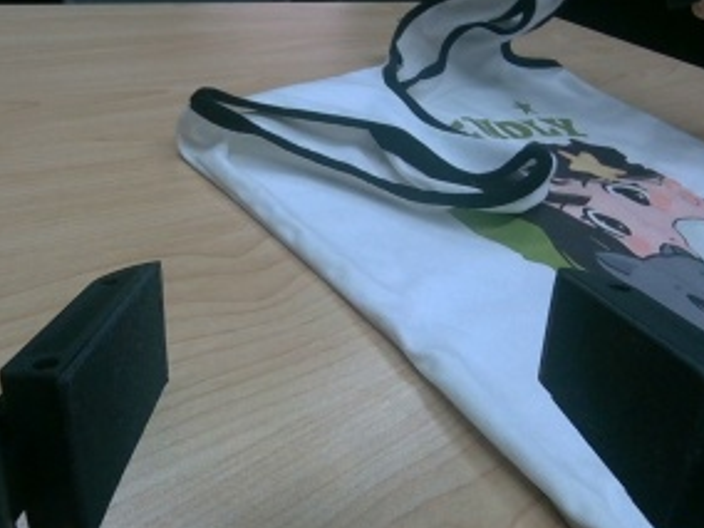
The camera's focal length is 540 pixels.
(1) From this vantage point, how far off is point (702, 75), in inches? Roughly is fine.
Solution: 22 in
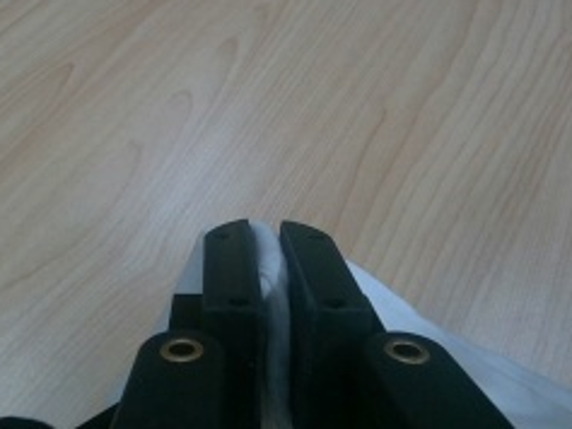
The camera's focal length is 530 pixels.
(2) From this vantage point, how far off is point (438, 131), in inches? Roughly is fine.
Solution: 11 in
